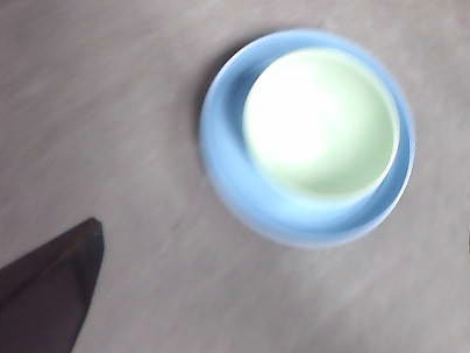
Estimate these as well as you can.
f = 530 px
To fix the centring error on the green bowl near (320,120), should the camera be rotated left or right? Right
If the robot turns its camera a little to the left, does the green bowl near (320,120) move toward the middle of the view? No
